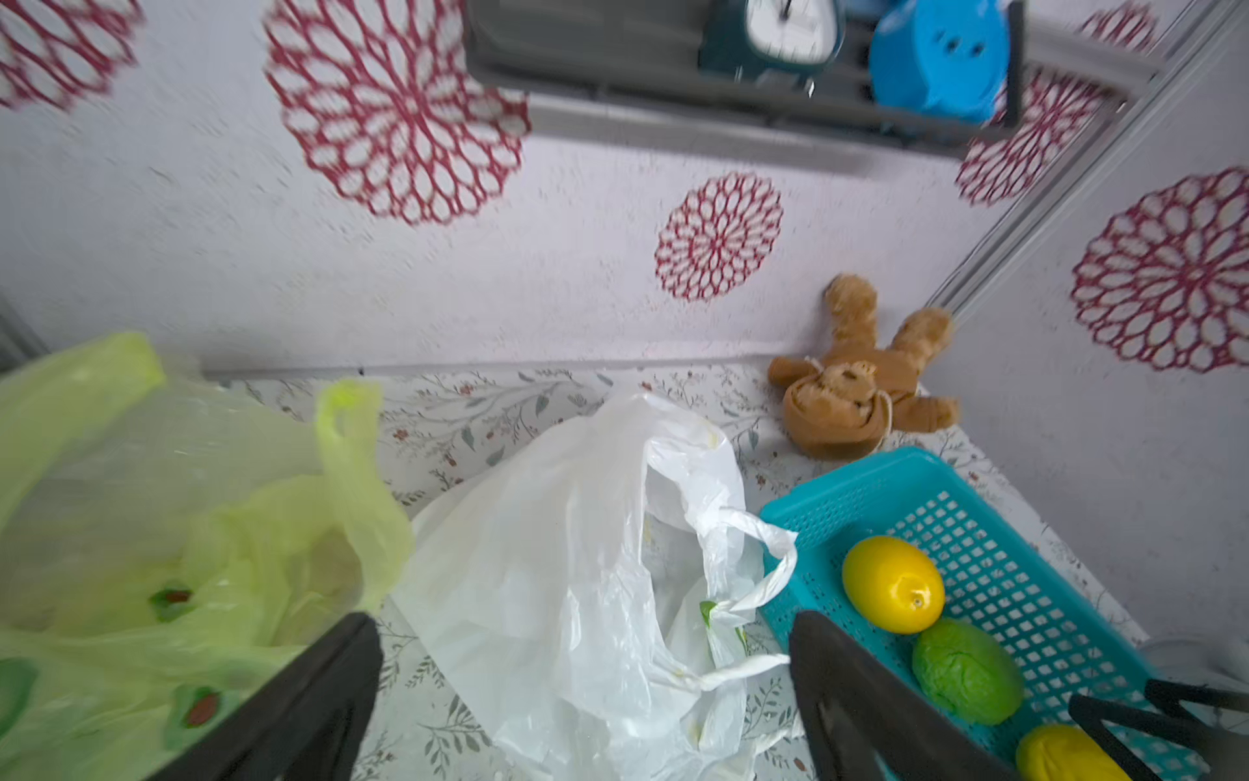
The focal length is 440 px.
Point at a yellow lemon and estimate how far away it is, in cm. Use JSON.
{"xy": [891, 578], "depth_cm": 40.7}
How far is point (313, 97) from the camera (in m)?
0.344
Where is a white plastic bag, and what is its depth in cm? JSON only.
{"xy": [622, 571], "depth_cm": 25.8}
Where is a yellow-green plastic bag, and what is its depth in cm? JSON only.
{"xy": [205, 524], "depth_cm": 28.0}
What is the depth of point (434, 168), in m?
0.406
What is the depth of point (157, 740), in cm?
20.9
